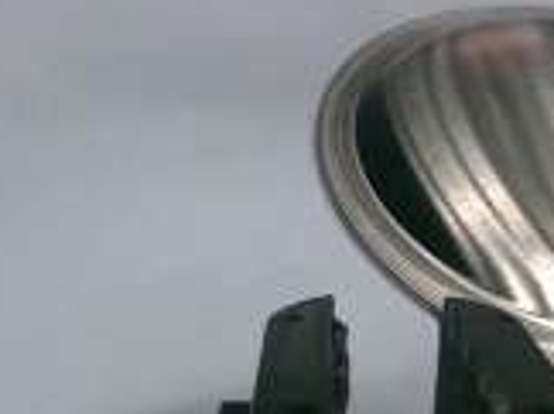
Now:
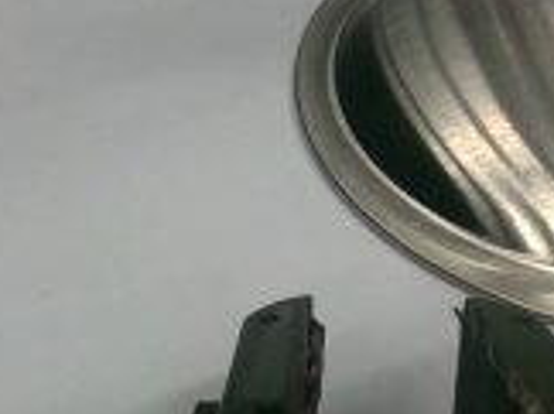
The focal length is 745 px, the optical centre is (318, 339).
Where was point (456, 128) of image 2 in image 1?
[460, 191]
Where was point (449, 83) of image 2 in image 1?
[455, 151]
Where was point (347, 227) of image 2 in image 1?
[357, 269]
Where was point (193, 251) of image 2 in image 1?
[212, 277]
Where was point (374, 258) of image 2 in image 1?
[381, 299]
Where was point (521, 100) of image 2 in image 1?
[523, 171]
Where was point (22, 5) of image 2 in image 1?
[62, 38]
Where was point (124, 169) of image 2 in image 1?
[151, 196]
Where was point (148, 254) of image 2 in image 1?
[170, 276]
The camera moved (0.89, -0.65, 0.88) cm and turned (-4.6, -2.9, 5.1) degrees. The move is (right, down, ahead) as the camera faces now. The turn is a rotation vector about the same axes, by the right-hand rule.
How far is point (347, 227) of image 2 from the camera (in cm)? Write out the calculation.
Same point in image 1: (357, 269)
Lens distortion: small
Without the rotation = (357, 269) rotated by (4.6, 2.9, -5.1) degrees = (386, 203)
Parallax in x = 386 − 347 = 39 px
Pixels from centre = 386 − 318 = 68 px
Depth = (focal length × move right − pixels from centre × move ahead) / parallax = (745 × 0.89 − 68 × 0.88) / 39 = (663.05 − 59.84) / 39 = 603.21 / 39 = 15.5 cm
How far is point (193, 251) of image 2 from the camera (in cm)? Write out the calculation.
Same point in image 1: (212, 277)
Lens distortion: small
Without the rotation = (212, 277) rotated by (4.6, 2.9, -5.1) degrees = (242, 225)
Parallax in x = 242 − 193 = 49 px
Pixels from centre = 242 − 318 = -76 px
Depth = (focal length × move right − pixels from centre × move ahead) / parallax = (745 × 0.89 − (-76) × 0.88) / 49 = (663.05 − (-66.88)) / 49 = 729.93 / 49 = 14.9 cm
